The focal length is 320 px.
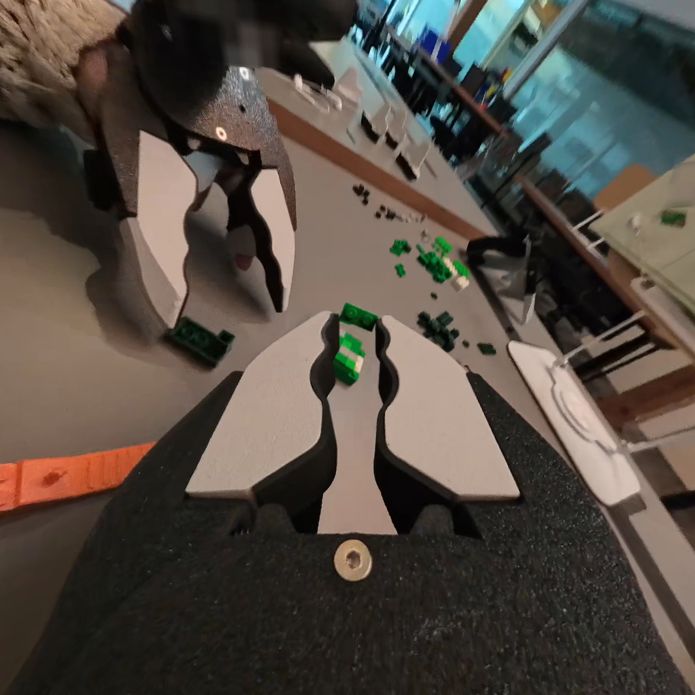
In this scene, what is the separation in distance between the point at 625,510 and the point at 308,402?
486 mm

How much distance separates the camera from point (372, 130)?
0.556 meters

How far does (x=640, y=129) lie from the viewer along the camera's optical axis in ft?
10.990

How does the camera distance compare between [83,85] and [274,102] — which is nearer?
[83,85]

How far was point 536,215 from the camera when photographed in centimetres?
188.9

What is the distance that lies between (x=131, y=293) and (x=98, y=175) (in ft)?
0.206

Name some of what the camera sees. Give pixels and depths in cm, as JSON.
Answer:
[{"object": "white flat stand", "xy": [571, 422], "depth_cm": 41.3}, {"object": "bright green brick", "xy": [358, 316], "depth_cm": 14.6}]

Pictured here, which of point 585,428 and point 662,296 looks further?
point 585,428

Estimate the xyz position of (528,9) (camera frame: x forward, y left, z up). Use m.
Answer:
(4.669, -2.779, 5.179)

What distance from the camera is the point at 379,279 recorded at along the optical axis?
0.361 metres

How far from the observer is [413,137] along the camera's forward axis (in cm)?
82.7

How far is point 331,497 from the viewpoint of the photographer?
18.7cm

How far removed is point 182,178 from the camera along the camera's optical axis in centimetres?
16.2

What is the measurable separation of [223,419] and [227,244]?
208 millimetres

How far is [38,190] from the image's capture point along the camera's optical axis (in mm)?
194

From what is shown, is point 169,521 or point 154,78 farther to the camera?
point 154,78

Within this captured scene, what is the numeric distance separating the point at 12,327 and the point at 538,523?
0.213m

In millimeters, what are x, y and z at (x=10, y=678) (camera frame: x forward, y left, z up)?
(100, 101, -99)
